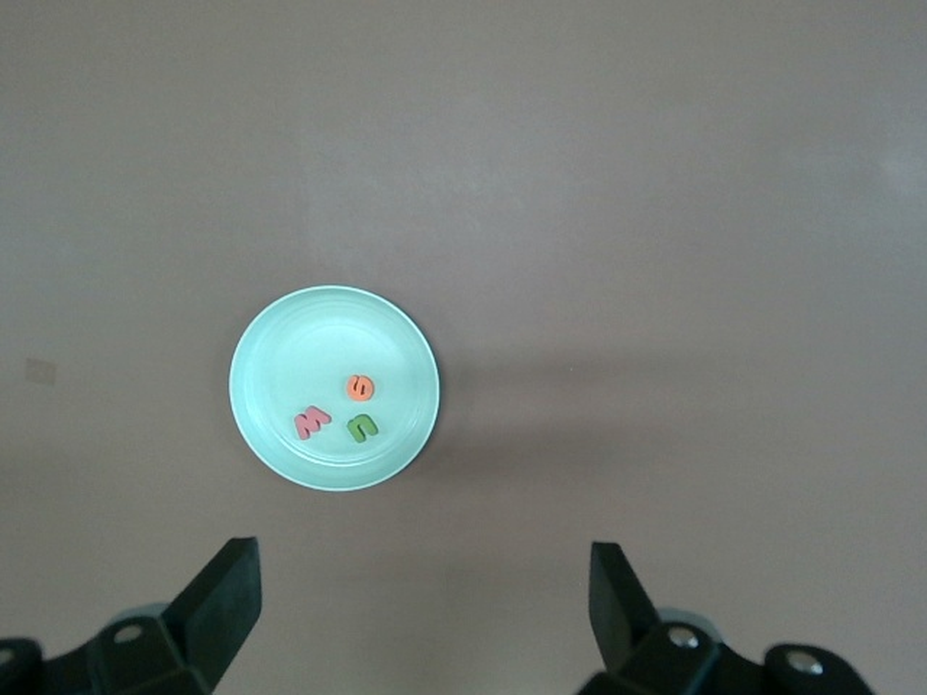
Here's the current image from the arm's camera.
Would a 90cm advance of the TCP along its approach vector fall short of the blue plate seen at (x=333, y=380)? Yes or no? Answer: No
What is the lateral distance, with direction, from the gripper tips to the blue plate seen at (x=333, y=380)? Reply in plain English. Answer: Lining my fingers up with the blue plate seen at (x=333, y=380) takes a sideways move of 11.6cm left.
